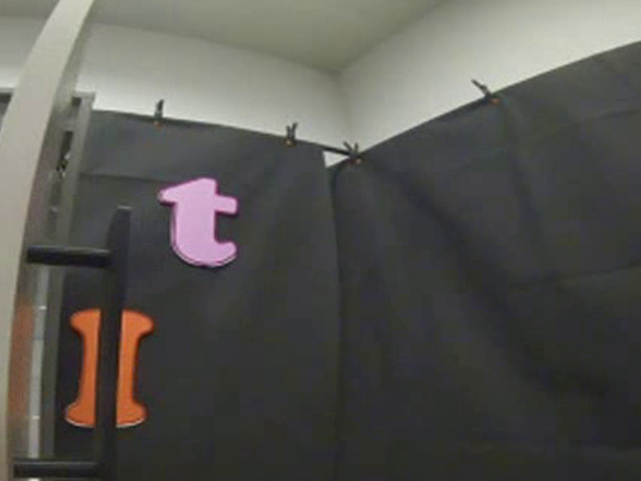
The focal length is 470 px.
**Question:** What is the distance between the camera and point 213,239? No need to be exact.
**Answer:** 0.88m

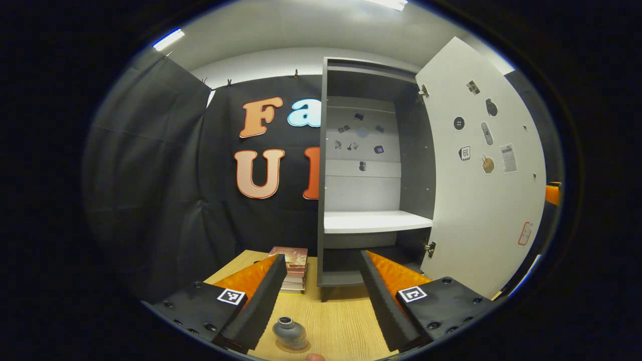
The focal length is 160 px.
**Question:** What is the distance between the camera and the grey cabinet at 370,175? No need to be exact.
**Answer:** 0.63m

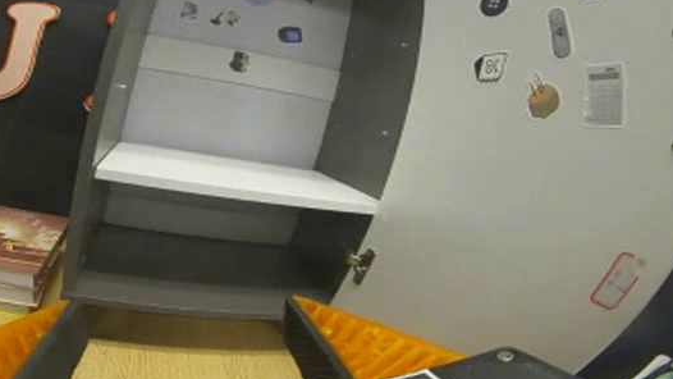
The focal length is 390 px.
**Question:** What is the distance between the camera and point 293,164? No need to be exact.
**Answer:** 0.80m

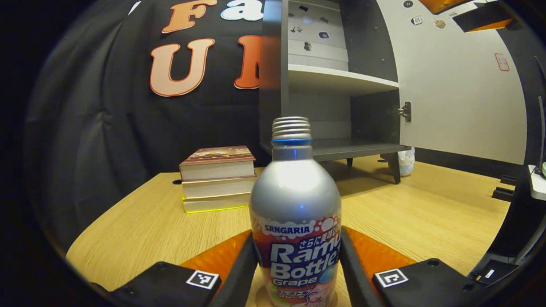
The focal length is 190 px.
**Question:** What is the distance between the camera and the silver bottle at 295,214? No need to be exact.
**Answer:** 0.09m

